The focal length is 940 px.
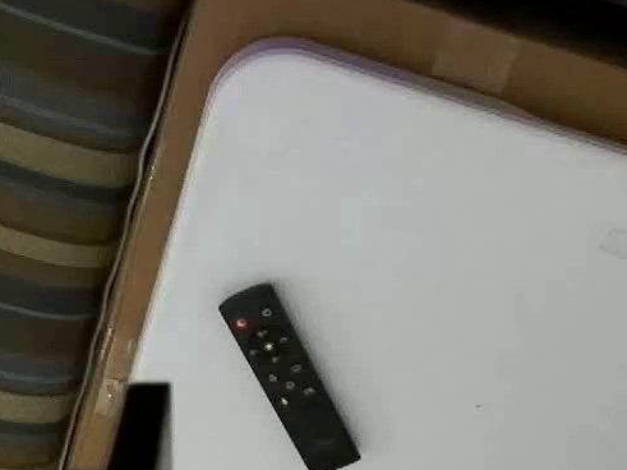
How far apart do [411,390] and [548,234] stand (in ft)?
0.46

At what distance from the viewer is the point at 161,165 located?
2.023ft

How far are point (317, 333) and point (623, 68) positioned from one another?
25.9cm

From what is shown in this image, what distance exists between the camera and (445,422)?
2.190ft

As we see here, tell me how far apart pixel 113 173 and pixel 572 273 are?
31.7 cm

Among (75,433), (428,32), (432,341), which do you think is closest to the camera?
(428,32)

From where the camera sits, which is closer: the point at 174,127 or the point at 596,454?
the point at 174,127

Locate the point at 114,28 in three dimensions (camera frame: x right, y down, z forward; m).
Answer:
(-0.127, -0.131, 0.603)

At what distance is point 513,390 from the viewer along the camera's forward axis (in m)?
0.66

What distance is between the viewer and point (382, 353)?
642 mm

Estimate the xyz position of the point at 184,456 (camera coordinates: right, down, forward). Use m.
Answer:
(-0.094, 0.161, 0.665)

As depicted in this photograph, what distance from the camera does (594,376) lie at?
66.0 centimetres

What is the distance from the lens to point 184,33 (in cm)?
61.4

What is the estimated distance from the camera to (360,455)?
0.66 meters

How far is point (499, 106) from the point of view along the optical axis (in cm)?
60.1

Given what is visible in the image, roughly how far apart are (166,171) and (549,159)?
9.60 inches

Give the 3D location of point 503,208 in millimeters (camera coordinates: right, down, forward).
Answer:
(121, -16, 610)

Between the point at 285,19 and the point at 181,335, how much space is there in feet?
0.71

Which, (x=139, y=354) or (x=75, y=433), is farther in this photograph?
(x=75, y=433)

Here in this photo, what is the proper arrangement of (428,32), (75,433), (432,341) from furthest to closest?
(75,433)
(432,341)
(428,32)

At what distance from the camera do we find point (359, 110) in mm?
582

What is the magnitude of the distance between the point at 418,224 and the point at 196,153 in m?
0.15

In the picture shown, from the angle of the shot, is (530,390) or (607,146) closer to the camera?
(607,146)
